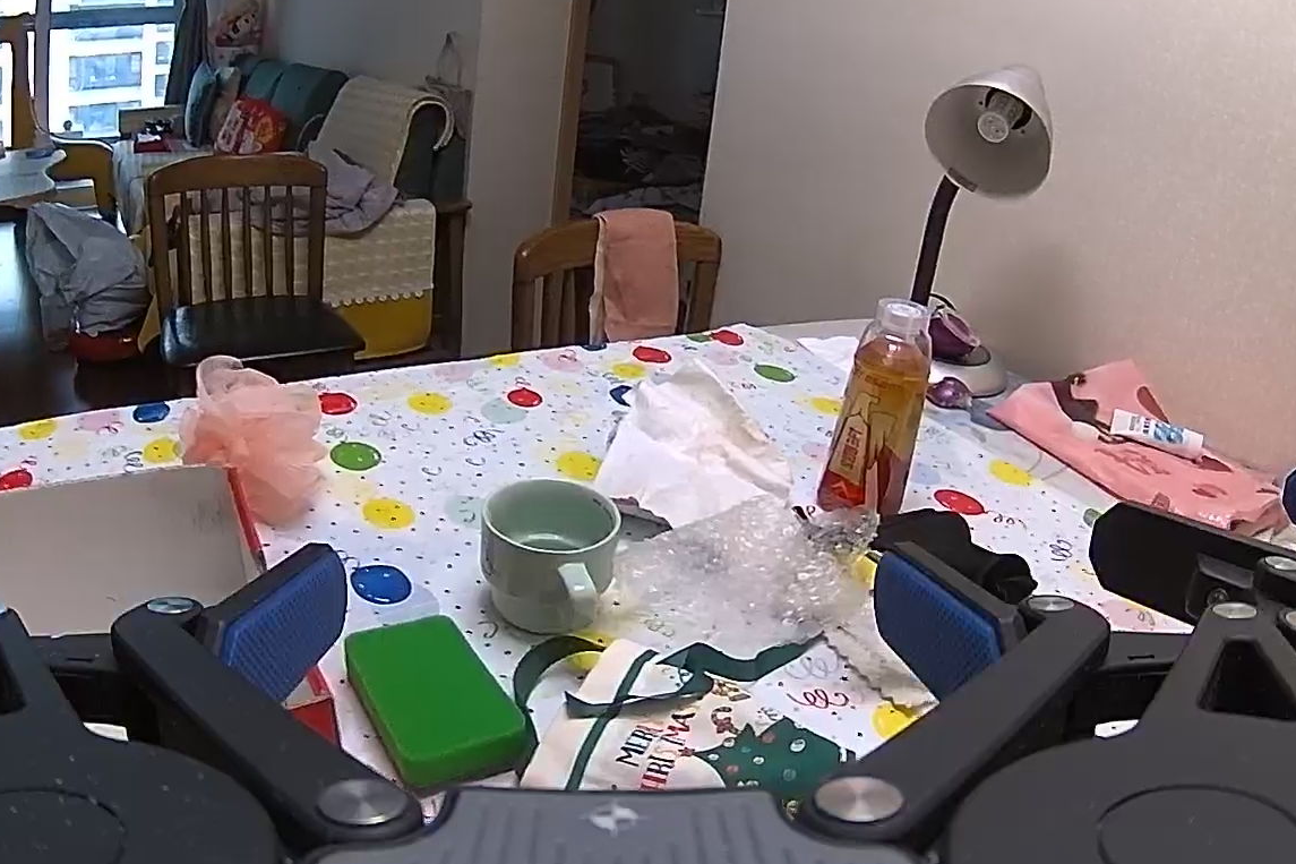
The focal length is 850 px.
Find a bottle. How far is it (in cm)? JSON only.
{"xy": [880, 426], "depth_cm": 62.9}
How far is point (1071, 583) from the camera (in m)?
0.60
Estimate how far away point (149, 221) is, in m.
1.71
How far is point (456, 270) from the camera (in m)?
2.33
